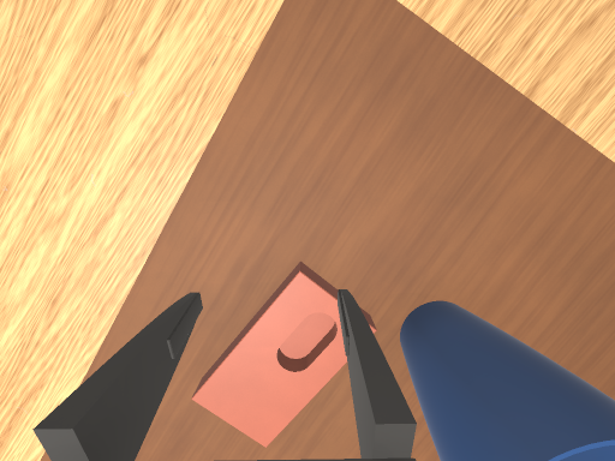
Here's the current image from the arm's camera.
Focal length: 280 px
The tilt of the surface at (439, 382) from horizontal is 84°.
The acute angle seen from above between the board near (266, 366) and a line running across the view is 51°.
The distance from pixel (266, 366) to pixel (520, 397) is 0.13 metres.
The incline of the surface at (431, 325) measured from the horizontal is 82°.
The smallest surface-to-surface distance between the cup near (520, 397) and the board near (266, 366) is 0.02 metres.
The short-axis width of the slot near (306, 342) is 0.02 metres.
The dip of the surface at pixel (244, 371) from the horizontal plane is 0°.
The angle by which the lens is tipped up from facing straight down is 11°.
